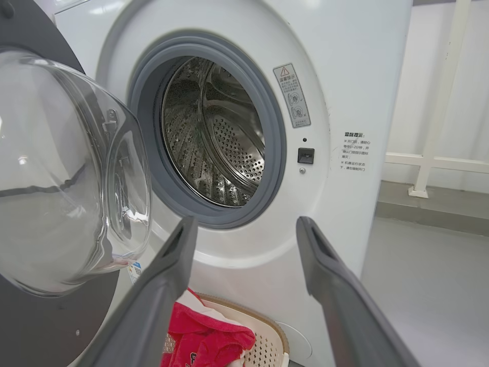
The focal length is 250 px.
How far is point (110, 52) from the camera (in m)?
0.440
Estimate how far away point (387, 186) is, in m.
1.051
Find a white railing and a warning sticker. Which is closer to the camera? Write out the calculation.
White railing: at (425, 159), depth ≈ 93.0 cm
Warning sticker: at (285, 73), depth ≈ 31.5 cm
Comparison: 31.5 < 93.0
Closer to the camera: warning sticker
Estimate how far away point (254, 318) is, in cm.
47.5
